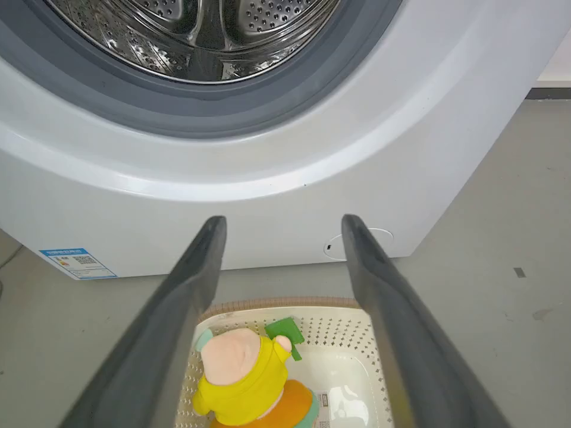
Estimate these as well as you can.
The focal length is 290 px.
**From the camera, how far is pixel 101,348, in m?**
I'd say 0.481 meters.

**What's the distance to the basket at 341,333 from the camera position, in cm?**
Estimated at 42.9 centimeters.

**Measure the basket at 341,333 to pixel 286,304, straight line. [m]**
Looks like 0.117 meters.

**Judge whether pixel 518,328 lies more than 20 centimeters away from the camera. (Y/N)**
Y

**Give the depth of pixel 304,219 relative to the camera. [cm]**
Approximately 40.7 centimeters.

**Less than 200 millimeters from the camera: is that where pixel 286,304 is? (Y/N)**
N

